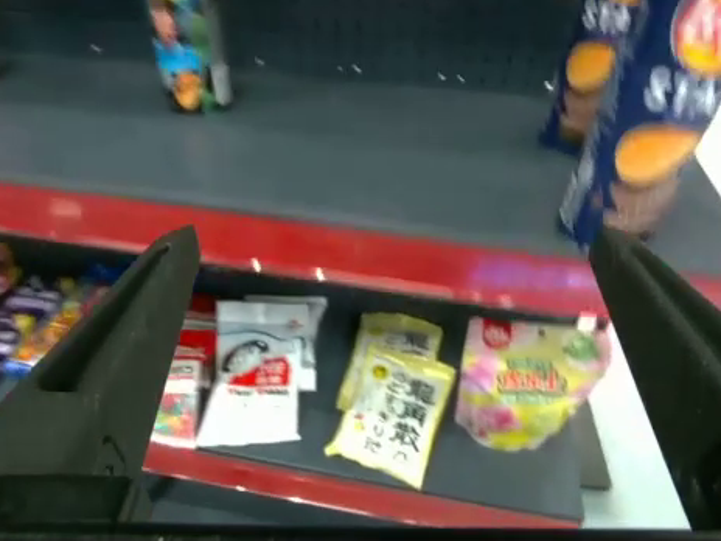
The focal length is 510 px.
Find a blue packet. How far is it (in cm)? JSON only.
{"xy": [690, 41], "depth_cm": 26.7}
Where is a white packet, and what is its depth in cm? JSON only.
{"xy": [252, 409], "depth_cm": 71.4}
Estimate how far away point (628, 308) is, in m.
0.111
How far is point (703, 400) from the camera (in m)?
0.084
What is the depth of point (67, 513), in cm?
6.3
